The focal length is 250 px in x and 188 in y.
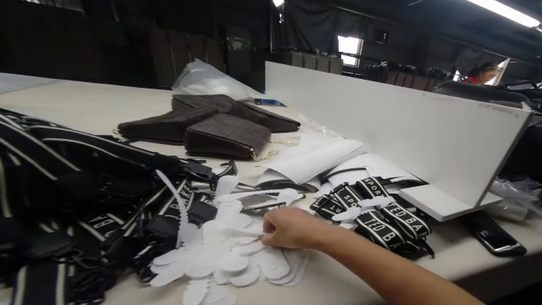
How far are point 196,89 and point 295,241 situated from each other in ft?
5.084

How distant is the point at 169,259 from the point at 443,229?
44.7cm

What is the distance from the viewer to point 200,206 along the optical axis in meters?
0.486

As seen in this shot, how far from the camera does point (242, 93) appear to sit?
1.710 metres

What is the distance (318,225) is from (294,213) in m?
0.051

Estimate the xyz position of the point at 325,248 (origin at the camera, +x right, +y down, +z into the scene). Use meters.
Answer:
(0.059, 0.153, 0.299)

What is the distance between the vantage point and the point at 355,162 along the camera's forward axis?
1.963ft

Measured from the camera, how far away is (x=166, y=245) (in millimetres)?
399

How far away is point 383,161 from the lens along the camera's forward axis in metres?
0.590

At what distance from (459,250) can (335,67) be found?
16.078 ft

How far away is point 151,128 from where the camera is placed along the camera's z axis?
858 millimetres

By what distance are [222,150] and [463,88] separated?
1272 millimetres

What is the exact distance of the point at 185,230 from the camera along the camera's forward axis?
0.425m

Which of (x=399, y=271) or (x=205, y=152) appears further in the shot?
(x=205, y=152)

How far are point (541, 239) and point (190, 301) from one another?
2.016ft

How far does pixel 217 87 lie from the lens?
1669 millimetres

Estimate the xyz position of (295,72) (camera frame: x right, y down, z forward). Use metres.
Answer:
(0.112, -0.468, 1.247)

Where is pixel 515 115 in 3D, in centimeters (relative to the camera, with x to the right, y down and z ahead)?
(35.9, -8.7, 29.8)

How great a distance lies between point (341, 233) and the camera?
0.987ft
